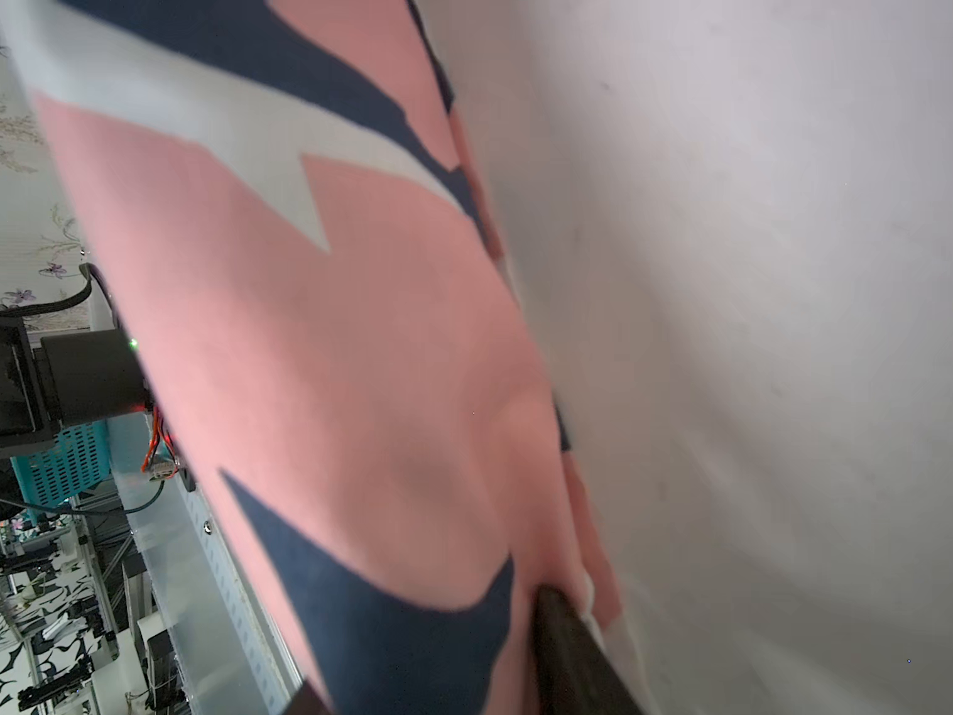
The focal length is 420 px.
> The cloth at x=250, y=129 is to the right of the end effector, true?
no
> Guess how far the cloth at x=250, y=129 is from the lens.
5.3 cm
